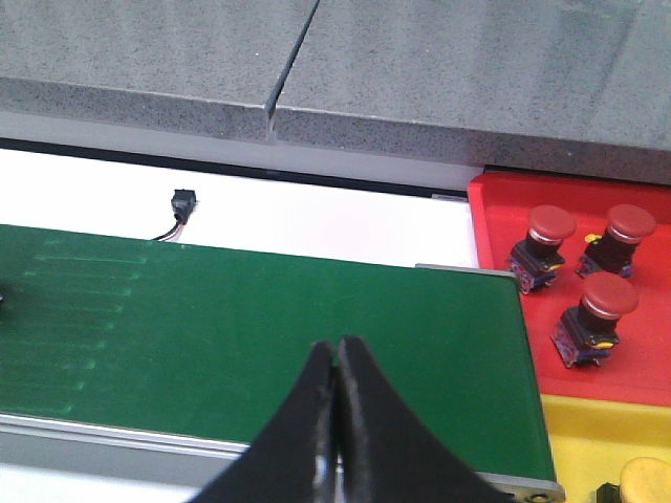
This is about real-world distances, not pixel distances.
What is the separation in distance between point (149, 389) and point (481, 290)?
0.767 ft

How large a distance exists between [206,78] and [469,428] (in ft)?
1.355

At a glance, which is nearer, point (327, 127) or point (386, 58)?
point (327, 127)

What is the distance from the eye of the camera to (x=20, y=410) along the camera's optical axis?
0.296 metres

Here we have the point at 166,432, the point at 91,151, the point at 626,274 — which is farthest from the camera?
the point at 91,151

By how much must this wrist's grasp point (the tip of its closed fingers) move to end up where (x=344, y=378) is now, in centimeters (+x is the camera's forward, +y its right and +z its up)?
(-2.4, -0.1, 0.7)

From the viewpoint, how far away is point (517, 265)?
457mm

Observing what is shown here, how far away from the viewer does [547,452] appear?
0.971 ft

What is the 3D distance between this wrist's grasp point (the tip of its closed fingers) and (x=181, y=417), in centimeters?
21.4

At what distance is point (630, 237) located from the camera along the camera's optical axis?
425 millimetres

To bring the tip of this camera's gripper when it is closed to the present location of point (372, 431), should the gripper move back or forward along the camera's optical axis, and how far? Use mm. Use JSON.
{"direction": "back", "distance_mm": 40}

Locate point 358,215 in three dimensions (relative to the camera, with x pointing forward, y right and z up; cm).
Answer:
(53.6, 2.7, 2.5)

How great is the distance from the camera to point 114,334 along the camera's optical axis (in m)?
0.335

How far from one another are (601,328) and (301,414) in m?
0.364

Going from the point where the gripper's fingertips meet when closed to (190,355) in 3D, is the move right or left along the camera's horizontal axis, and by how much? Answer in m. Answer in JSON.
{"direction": "left", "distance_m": 0.093}

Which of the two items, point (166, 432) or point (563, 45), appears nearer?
point (166, 432)

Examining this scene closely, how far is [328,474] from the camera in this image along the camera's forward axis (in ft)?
0.218

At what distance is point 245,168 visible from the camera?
0.576 meters

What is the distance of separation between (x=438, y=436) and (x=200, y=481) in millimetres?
152

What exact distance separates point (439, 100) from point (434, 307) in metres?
0.251

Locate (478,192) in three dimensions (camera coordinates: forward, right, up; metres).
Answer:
(0.526, 0.149, 0.048)

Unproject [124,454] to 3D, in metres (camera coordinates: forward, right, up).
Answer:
(0.307, -0.123, -0.127)

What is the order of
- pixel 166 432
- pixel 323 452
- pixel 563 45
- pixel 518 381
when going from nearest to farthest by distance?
1. pixel 323 452
2. pixel 166 432
3. pixel 518 381
4. pixel 563 45

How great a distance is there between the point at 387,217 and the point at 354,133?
9.3 centimetres

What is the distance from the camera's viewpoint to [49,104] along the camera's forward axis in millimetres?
529

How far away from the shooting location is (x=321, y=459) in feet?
0.228

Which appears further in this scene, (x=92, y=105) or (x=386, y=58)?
(x=386, y=58)
